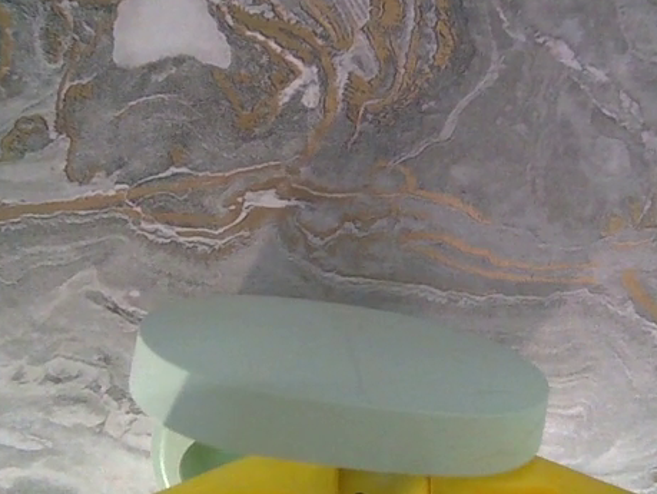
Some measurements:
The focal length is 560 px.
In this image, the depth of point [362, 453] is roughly 0.063 m.
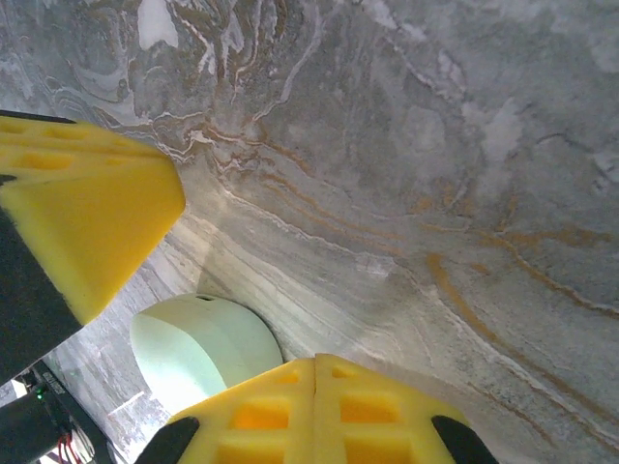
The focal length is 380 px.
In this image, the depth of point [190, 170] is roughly 0.123 m.
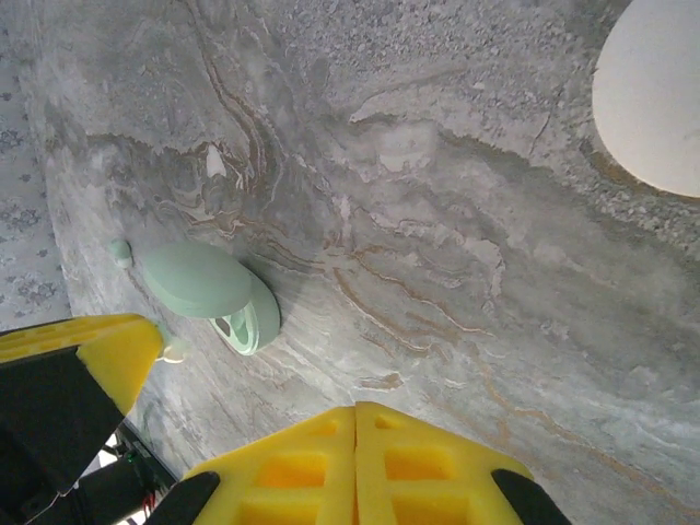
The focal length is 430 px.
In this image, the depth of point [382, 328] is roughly 0.166 m.
